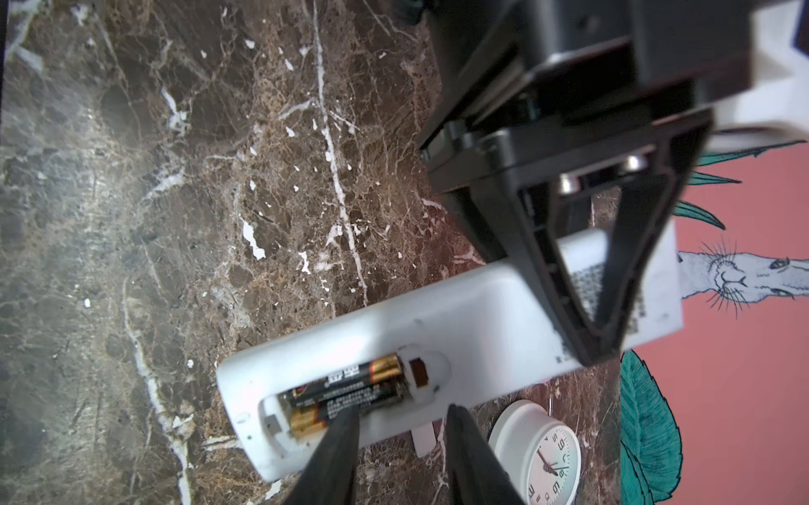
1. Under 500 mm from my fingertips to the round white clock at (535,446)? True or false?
true
